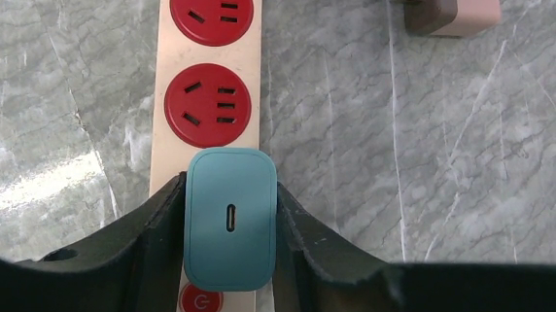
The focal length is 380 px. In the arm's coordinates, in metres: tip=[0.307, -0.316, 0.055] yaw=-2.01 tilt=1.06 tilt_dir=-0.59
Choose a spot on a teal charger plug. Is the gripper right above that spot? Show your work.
Teal charger plug: at (230, 208)
Going straight down, the gripper lands at: (228, 187)
Gap right in the picture ≈ -0.006 m
Gap up in the picture ≈ -0.007 m
Picture right, in the arm's axes = (cos(yaw), sin(yaw)) = (cos(-2.01), sin(-2.01)) = (-0.425, -0.905)
Picture up, in the arm's axes = (-sin(yaw), cos(yaw)) = (0.905, -0.425)
Move = gap right * picture right + gap up * picture up = -0.006 * (-0.425, -0.905) + (-0.007) * (0.905, -0.425) = (-0.004, 0.008) m
New position = tip + move = (0.307, -0.316) + (-0.004, 0.008) = (0.303, -0.308) m
Length of the move = sqrt((-0.004)^2 + 0.008^2) = 0.009 m
Lined up (within 0.02 m)? 0.009 < 0.02, so yes
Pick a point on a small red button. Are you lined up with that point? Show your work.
Small red button: at (200, 305)
Going straight down, the gripper lands at: (228, 187)
Gap right in the picture ≈ -0.009 m
Gap up in the picture ≈ -0.045 m
Picture right, in the arm's axes = (cos(yaw), sin(yaw)) = (cos(-2.01), sin(-2.01)) = (-0.425, -0.905)
Picture up, in the arm's axes = (-sin(yaw), cos(yaw)) = (0.905, -0.425)
Move = gap right * picture right + gap up * picture up = -0.009 * (-0.425, -0.905) + (-0.045) * (0.905, -0.425) = (-0.037, 0.027) m
New position = tip + move = (0.307, -0.316) + (-0.037, 0.027) = (0.270, -0.289) m
Length of the move = sqrt((-0.037)^2 + 0.027^2) = 0.046 m
Lined up (within 0.02 m)? 0.046 >= 0.02, so no
